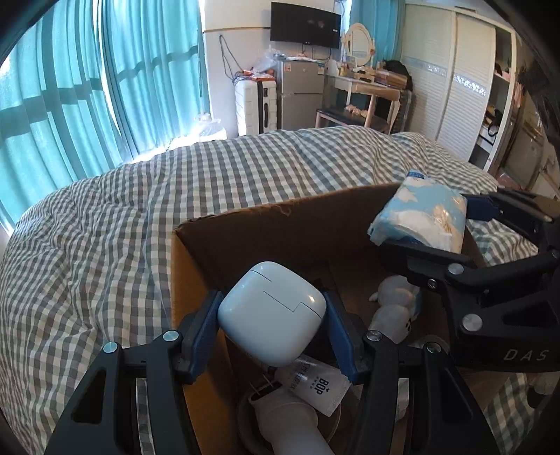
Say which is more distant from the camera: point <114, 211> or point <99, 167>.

Point <99, 167>

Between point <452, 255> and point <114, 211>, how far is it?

40.6 centimeters

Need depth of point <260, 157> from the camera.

34.9 centimeters

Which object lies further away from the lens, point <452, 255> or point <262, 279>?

Point <262, 279>

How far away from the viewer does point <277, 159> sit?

34.7 centimeters

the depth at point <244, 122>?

155.4 centimeters

